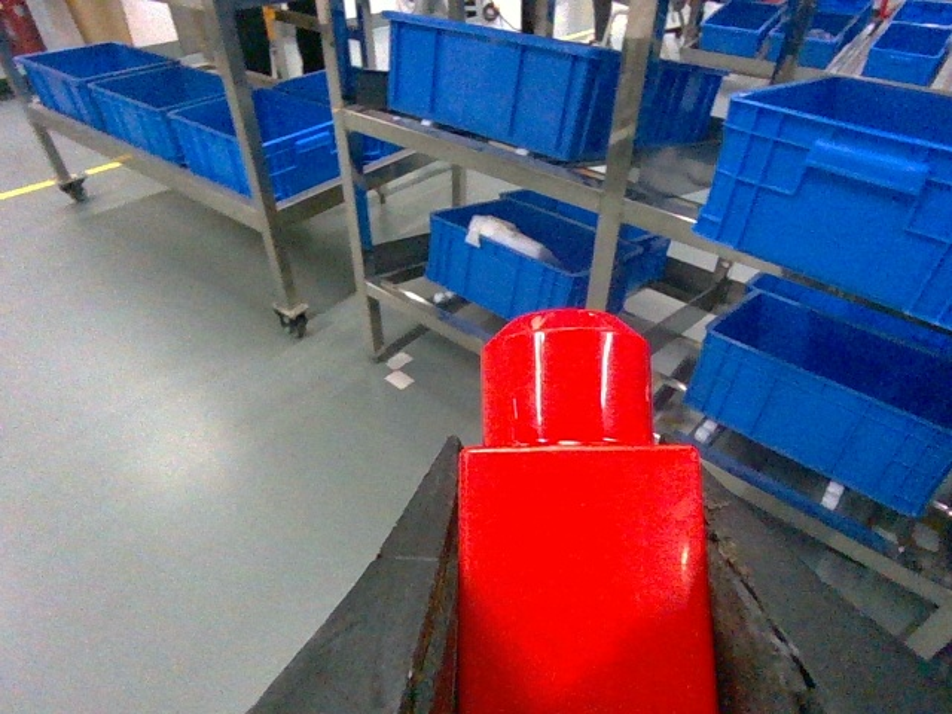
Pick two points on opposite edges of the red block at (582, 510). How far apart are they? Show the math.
Actual size: about 3.1 cm
Edges: (457, 510), (702, 510)
Apparent size = 702 - 457 = 245 px
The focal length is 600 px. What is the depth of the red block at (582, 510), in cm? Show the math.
Depth = focal length * actual size / apparent size = 600 * 3.1 / 245 = 7.6 cm
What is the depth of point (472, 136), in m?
1.131
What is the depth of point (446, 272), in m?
1.439
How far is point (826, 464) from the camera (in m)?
1.032
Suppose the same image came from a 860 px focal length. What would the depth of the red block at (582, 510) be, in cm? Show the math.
Depth = focal length * actual size / apparent size = 860 * 3.1 / 245 = 10.9 cm
